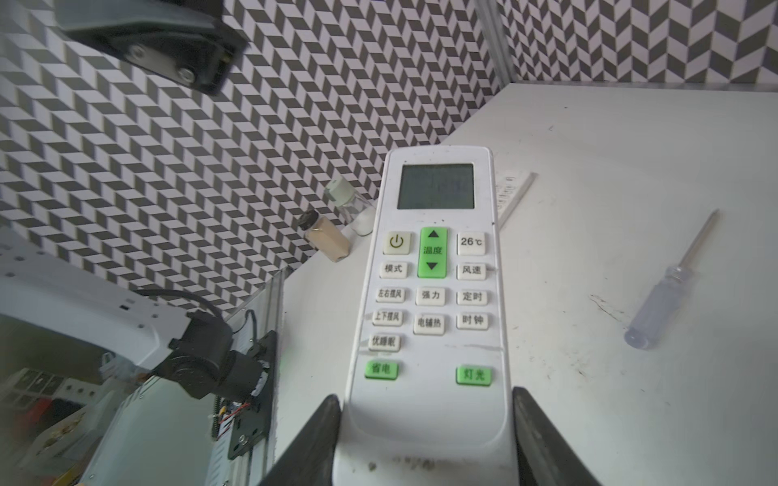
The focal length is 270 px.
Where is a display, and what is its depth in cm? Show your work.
Pixel: (436, 186)
Endpoints: (400, 186), (473, 186)
Span in the image = 473 − 400 = 73 px
True span ≈ 3.4 cm
Depth = focal length × true span ÷ span in the image = 270 × 3.4 ÷ 73 = 12.6 cm
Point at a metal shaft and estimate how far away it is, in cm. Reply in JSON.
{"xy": [711, 218], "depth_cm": 24.5}
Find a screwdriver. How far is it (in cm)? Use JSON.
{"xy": [663, 302], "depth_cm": 22.4}
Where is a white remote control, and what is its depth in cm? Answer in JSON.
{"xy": [428, 412], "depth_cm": 8.5}
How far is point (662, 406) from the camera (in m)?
0.189
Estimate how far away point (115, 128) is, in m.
0.481
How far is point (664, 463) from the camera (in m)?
0.173
